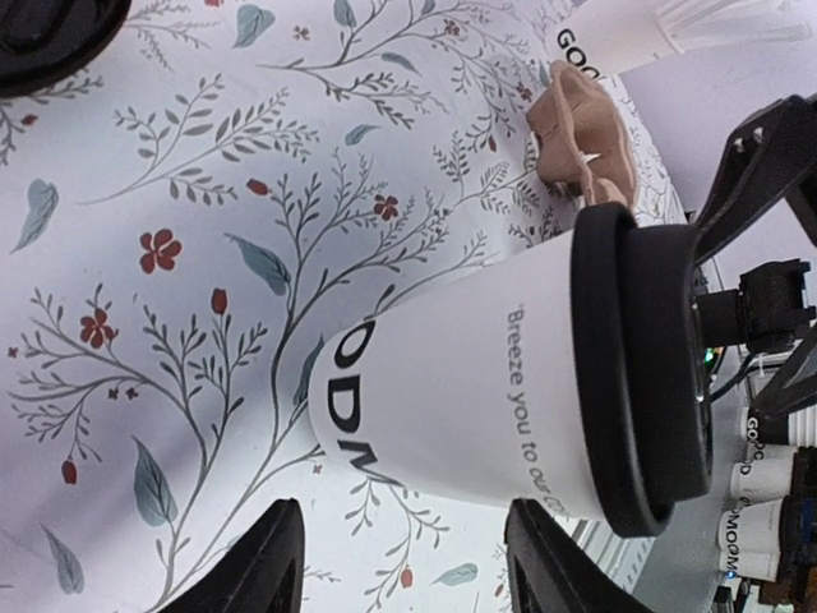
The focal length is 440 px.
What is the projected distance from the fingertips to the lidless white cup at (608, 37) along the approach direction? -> 298 millimeters
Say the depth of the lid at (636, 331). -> 73 millimeters
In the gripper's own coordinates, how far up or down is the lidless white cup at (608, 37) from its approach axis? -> Up by 160 millimeters
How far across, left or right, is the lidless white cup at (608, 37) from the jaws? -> Right by 170 millimeters
